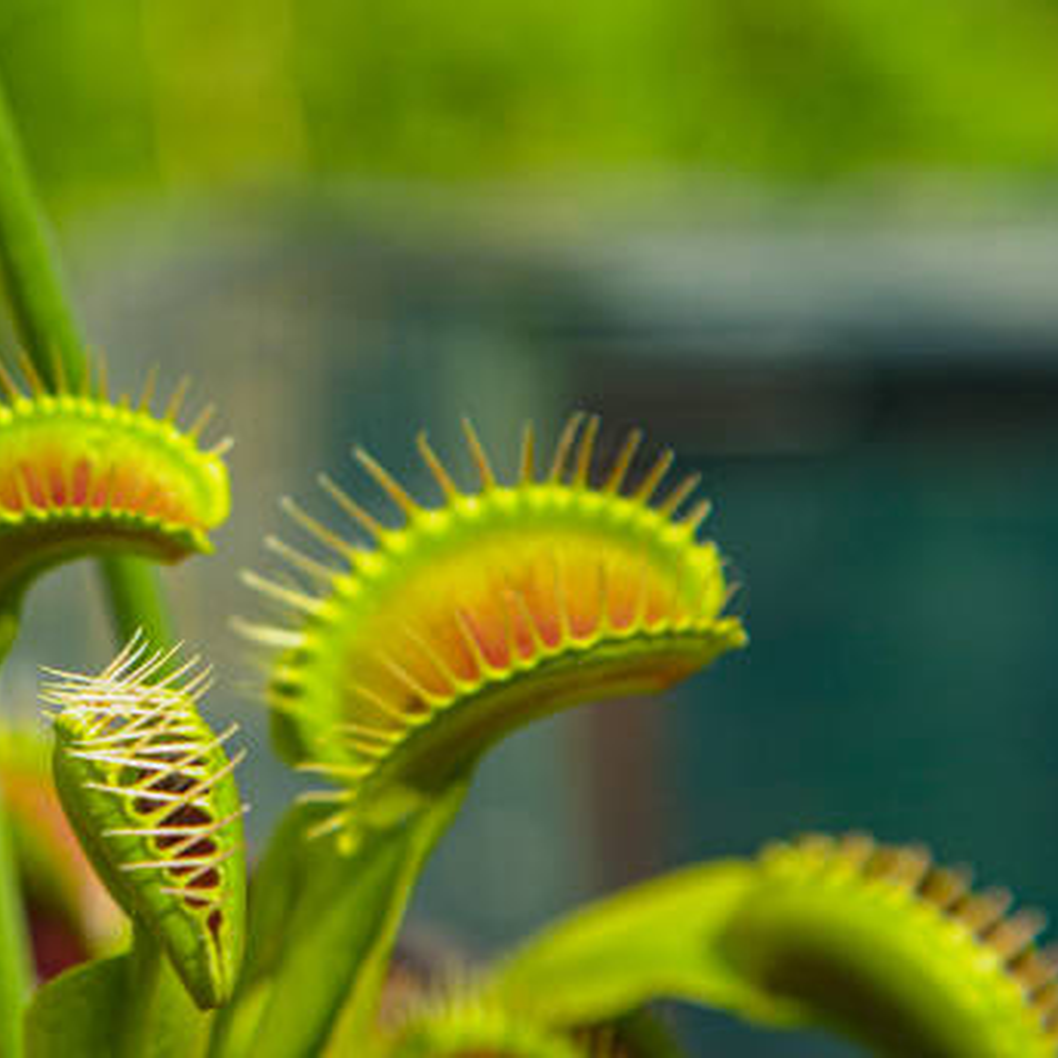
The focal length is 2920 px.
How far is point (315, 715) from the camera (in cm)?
14.9
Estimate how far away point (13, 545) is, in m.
0.143
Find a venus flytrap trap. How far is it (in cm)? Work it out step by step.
Location: (481, 613)
Edge pixels: (272, 705), (708, 509)
Span in the image = √((708 − 272)² + (705 − 509)²) = 478 px
Real span ≈ 2.4 cm
Depth = focal length × real span / span in the image = 2920 × 2.4 / 478 = 14.7 cm
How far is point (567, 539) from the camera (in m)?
0.146
